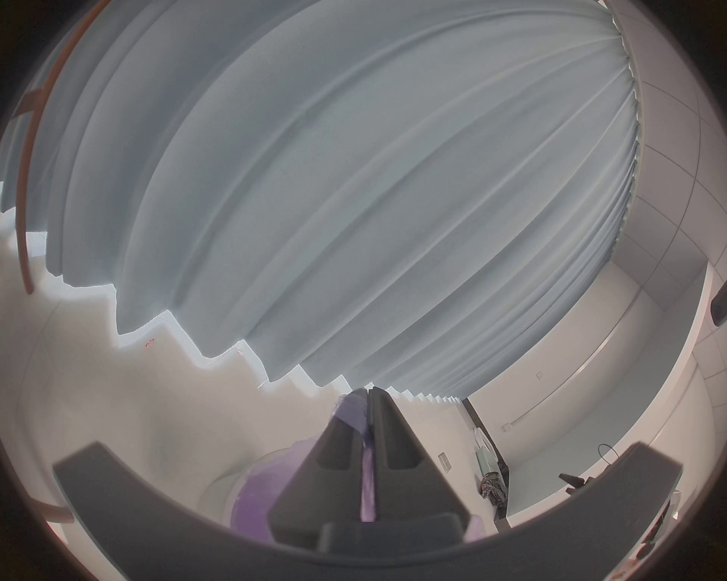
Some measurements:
which nearer the spot at pixel (446, 266) vs the spot at pixel (457, 378):
the spot at pixel (446, 266)
depth order the spot at pixel (250, 332) vs the spot at pixel (443, 164) - farther:
the spot at pixel (250, 332)
distance camera to the spot at pixel (489, 173):
31.9 centimetres
estimated depth of the spot at pixel (450, 304):
60.8 centimetres
the spot at pixel (189, 323) z distance from camera:
35.7 centimetres
